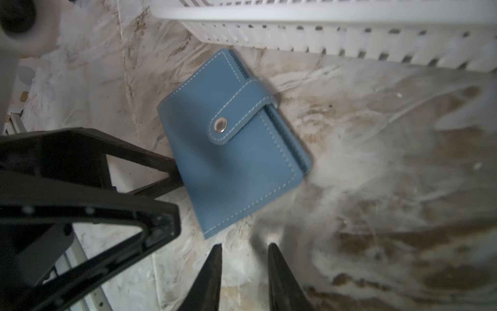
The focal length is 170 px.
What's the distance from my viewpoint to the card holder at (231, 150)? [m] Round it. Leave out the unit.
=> 0.11
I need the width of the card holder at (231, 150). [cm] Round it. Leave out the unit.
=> 8
